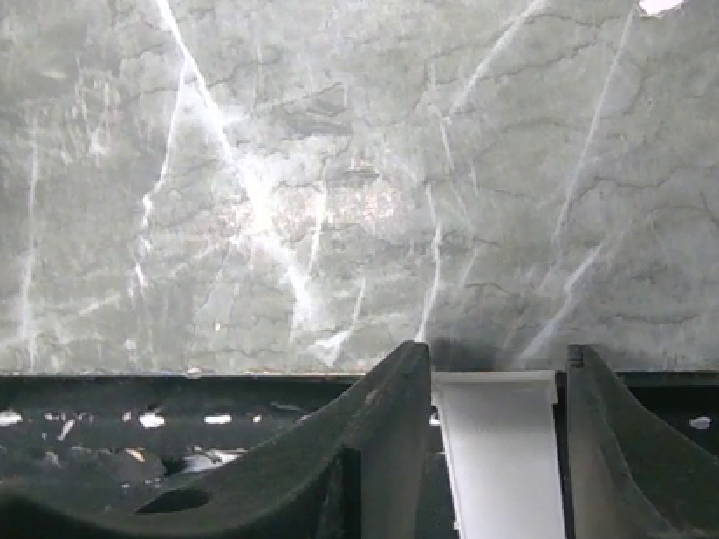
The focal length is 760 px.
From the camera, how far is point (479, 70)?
0.428ft

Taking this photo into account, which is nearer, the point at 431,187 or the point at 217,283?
the point at 431,187

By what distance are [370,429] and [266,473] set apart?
0.020 meters

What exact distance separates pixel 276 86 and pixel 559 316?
68 mm

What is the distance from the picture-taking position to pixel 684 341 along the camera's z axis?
13.8 centimetres

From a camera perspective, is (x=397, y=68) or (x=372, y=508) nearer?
(x=372, y=508)

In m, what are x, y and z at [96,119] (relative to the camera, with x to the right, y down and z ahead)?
(-0.049, -0.029, 0.159)

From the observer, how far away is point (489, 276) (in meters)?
0.146

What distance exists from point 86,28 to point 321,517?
109 millimetres

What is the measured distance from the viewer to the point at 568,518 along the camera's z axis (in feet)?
0.529

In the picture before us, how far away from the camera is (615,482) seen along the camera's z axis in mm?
79

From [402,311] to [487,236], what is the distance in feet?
0.081

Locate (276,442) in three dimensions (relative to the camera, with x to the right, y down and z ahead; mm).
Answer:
(-10, 21, 98)

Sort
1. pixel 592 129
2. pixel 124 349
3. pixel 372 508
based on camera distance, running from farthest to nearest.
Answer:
pixel 124 349, pixel 592 129, pixel 372 508

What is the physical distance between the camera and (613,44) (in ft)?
0.398

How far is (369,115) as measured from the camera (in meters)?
0.141

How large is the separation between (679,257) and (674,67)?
0.035m

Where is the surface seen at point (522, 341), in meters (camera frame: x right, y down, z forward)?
(0.033, 0.014, 0.149)

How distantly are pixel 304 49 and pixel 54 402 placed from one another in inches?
4.25

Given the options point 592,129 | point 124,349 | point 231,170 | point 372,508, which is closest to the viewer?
point 372,508

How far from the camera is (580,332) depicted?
0.144 m

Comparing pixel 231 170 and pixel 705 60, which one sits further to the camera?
pixel 231 170

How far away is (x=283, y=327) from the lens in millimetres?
166
